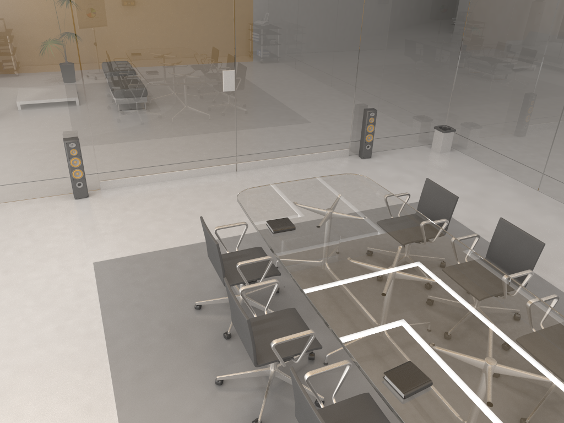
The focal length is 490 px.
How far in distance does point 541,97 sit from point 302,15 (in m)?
3.08

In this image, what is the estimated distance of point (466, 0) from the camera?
6716mm

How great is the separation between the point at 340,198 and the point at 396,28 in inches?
133

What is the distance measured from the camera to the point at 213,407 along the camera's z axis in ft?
10.3

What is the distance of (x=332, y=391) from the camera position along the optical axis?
3278 mm

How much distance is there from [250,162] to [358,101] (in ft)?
5.70

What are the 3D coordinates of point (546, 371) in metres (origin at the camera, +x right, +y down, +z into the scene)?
(1.37, 0.83, 2.53)

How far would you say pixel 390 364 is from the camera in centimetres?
254

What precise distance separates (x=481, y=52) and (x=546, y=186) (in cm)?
205

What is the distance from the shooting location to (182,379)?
3.32 m

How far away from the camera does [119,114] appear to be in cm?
555

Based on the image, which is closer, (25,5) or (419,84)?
(25,5)

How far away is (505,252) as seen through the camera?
12.5 ft

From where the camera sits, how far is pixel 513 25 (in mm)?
6185

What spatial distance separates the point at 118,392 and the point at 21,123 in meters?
3.37

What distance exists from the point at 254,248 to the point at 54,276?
5.98ft

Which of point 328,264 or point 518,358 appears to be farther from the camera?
point 328,264

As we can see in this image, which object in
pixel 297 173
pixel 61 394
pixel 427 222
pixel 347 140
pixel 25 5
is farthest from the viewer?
pixel 347 140

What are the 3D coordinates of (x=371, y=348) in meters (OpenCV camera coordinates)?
(0.48, 0.74, 2.64)

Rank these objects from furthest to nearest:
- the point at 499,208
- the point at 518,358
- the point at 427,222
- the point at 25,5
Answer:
1. the point at 499,208
2. the point at 25,5
3. the point at 427,222
4. the point at 518,358

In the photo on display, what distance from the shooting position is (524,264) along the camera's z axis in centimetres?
366

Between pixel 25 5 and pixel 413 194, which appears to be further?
pixel 413 194

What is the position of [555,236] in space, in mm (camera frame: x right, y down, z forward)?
(2924, 268, 5223)
